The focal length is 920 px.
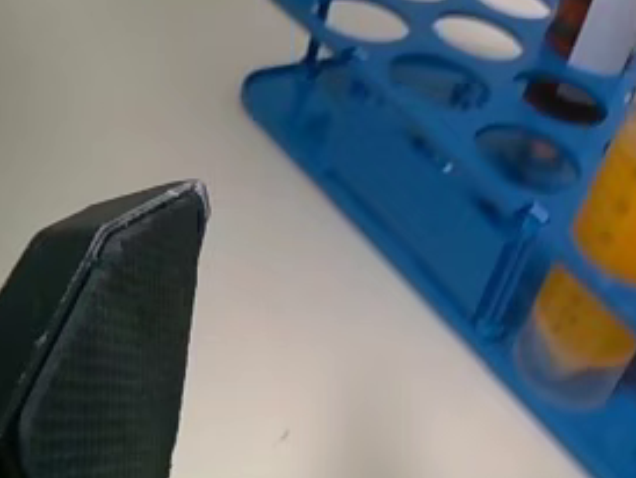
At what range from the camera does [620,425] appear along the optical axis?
21.6 centimetres

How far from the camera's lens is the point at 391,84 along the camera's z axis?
23.7 cm

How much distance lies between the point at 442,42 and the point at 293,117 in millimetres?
50

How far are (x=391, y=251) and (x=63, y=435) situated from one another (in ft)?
0.595

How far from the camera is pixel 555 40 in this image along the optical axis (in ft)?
0.886

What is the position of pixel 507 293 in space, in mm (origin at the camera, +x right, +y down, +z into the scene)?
(46, 13, 221)

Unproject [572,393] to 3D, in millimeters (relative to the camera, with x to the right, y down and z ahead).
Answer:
(61, 37, 216)

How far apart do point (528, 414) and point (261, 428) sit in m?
0.066

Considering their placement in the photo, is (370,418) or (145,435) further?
(370,418)

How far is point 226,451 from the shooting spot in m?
0.194

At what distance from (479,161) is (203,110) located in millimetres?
98

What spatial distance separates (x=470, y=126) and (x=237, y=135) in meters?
0.076

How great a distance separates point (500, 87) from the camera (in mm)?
248

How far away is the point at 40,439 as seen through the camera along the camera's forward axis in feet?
0.217

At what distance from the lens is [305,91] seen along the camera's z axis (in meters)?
0.277

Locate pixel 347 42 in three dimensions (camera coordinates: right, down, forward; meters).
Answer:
(0.008, -0.052, 0.243)

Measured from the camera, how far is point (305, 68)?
0.278m

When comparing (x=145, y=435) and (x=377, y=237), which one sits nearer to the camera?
(x=145, y=435)

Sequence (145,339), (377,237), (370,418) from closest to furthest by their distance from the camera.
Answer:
(145,339) < (370,418) < (377,237)

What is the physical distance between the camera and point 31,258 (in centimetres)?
7.9

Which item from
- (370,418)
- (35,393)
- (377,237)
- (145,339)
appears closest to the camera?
(35,393)

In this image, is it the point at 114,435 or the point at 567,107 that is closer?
the point at 114,435

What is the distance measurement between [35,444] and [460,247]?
178mm
